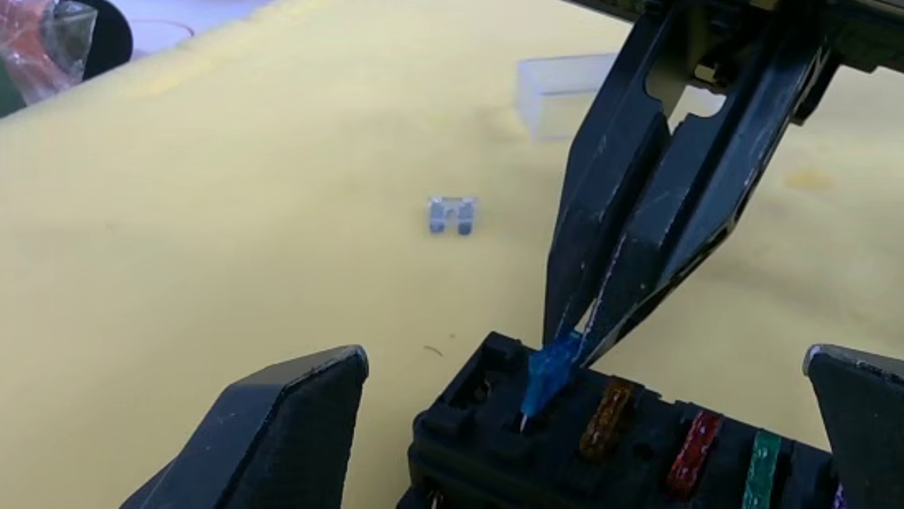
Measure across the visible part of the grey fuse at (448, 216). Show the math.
Real span ≈ 1.7 cm
Edges: (428, 216), (475, 216)
Span in the image = 475 - 428 = 47 px
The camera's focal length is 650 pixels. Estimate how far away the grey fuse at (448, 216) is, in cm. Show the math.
Depth = focal length × real span / span in the image = 650 × 1.7 / 47 = 23.5 cm
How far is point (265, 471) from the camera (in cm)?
6.7
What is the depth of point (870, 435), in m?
0.09
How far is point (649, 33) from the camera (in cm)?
13.8
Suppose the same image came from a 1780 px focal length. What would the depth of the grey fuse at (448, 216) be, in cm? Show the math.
Depth = focal length × real span / span in the image = 1780 × 1.7 / 47 = 64.4 cm
